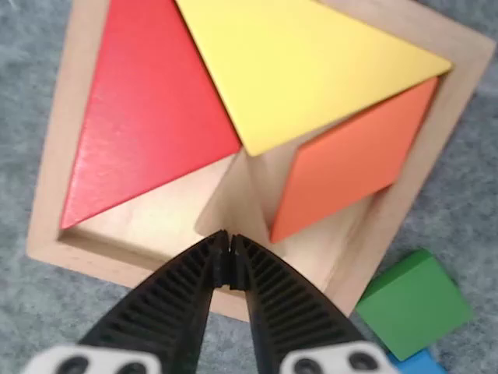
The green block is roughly 36 millimetres across.
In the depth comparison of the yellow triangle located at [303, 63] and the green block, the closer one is the yellow triangle.
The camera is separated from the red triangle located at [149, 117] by 111 millimetres.
